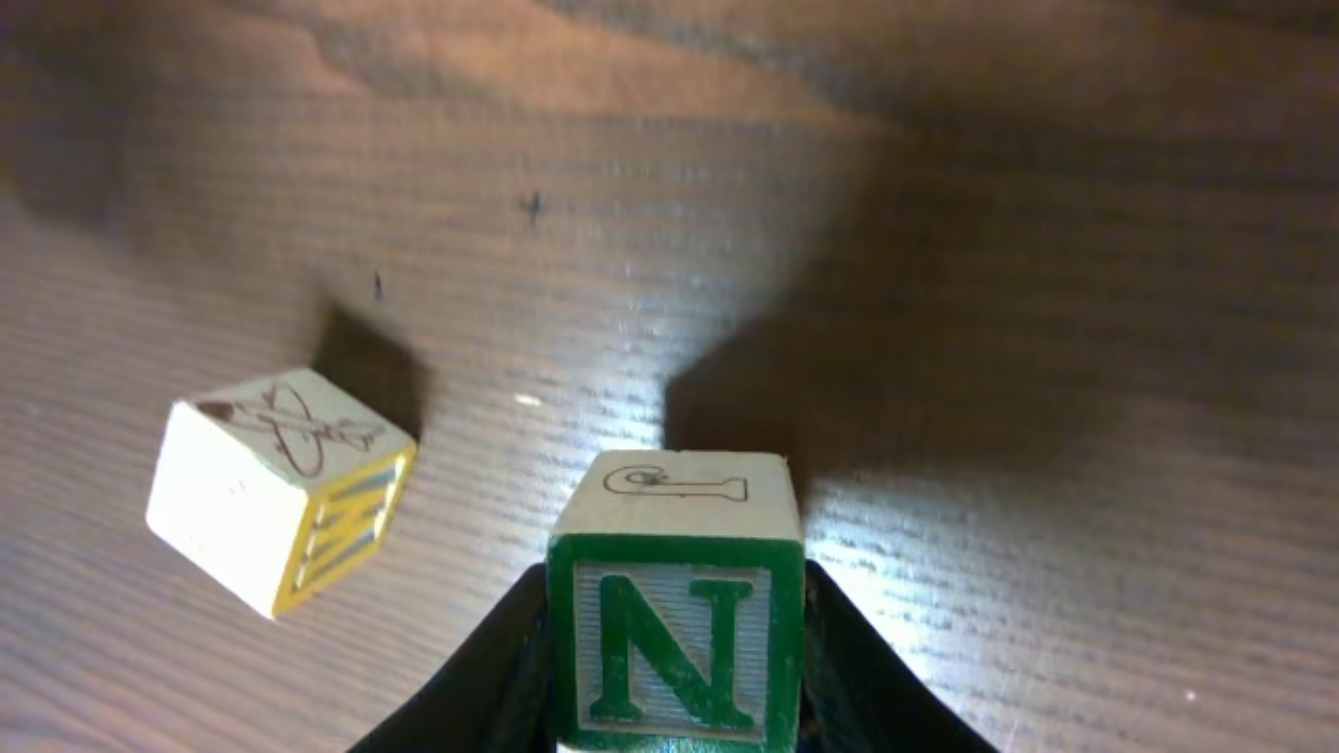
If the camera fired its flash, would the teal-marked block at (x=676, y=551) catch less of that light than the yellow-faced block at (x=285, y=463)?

No.

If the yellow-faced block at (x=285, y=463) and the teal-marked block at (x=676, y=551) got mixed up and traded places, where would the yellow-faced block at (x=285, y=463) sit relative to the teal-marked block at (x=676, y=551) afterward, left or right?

Right.

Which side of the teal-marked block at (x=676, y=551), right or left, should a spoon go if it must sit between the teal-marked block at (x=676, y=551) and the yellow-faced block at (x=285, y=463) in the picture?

Left.

